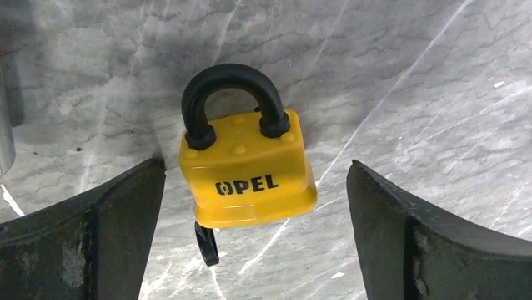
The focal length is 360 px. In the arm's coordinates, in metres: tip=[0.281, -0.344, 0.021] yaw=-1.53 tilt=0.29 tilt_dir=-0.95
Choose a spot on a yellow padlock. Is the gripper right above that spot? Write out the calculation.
Yellow padlock: at (247, 169)
Going straight down, the gripper lands at: (254, 165)
Error right in the picture ≈ -0.005 m
Error up in the picture ≈ 0.016 m
Picture right, in the arm's axes = (cos(yaw), sin(yaw)) = (cos(-1.53), sin(-1.53)) = (0.041, -0.999)
Picture up, in the arm's axes = (-sin(yaw), cos(yaw)) = (0.999, 0.041)
Move = error right × picture right + error up × picture up = -0.005 × (0.041, -0.999) + 0.016 × (0.999, 0.041) = (0.016, 0.006) m
Goal = tip + move = (0.281, -0.344) + (0.016, 0.006) = (0.297, -0.338) m
Distance to move = √(0.016² + 0.006²) = 0.017 m
Lined up (within 0.02 m)? 0.017 < 0.02, so yes
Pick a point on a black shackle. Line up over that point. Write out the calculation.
Black shackle: at (224, 75)
Going straight down, the gripper lands at: (254, 165)
Error right in the picture ≈ -0.010 m
Error up in the picture ≈ 0.049 m
Picture right, in the arm's axes = (cos(yaw), sin(yaw)) = (cos(-1.53), sin(-1.53)) = (0.041, -0.999)
Picture up, in the arm's axes = (-sin(yaw), cos(yaw)) = (0.999, 0.041)
Move = error right × picture right + error up × picture up = -0.010 × (0.041, -0.999) + 0.049 × (0.999, 0.041) = (0.049, 0.012) m
Goal = tip + move = (0.281, -0.344) + (0.049, 0.012) = (0.330, -0.332) m
Distance to move = √(0.049² + 0.012²) = 0.050 m
Lined up before the move (within 0.02 m)? 0.050 ≥ 0.02, so no
